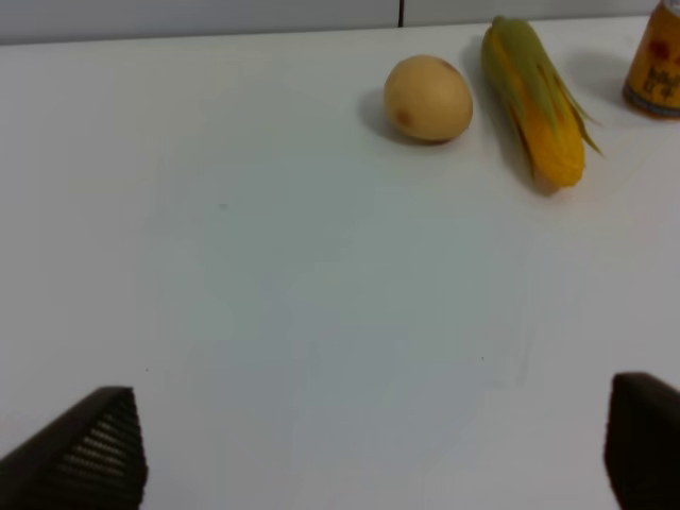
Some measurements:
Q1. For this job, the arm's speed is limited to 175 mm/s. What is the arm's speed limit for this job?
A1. 175 mm/s

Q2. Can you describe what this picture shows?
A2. A view from between two dark gripper fingers shows a mostly bare white surface with a potato, an ear of corn and part of an orange can near the far edge.

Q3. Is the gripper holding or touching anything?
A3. No, the gripper is open and empty.

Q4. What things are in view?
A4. Potato, corn, orange can, white surface, two dark gripper fingers

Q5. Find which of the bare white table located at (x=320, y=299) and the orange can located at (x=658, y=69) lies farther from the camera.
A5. the orange can

